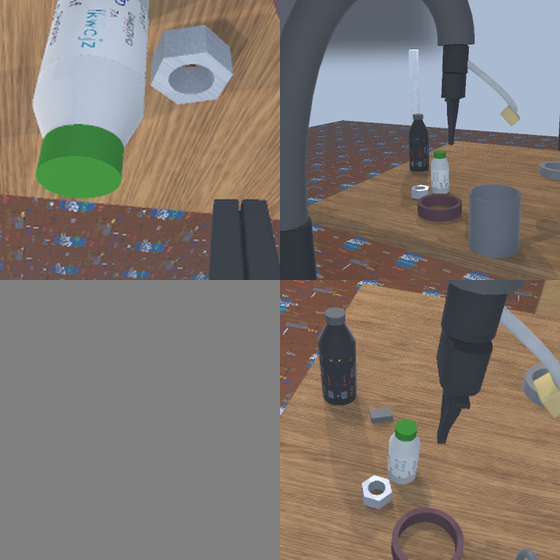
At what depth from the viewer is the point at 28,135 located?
0.332 metres

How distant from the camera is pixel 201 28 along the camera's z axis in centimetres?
23.9

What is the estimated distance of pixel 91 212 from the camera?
2113 mm

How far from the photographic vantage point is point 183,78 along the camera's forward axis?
0.860ft
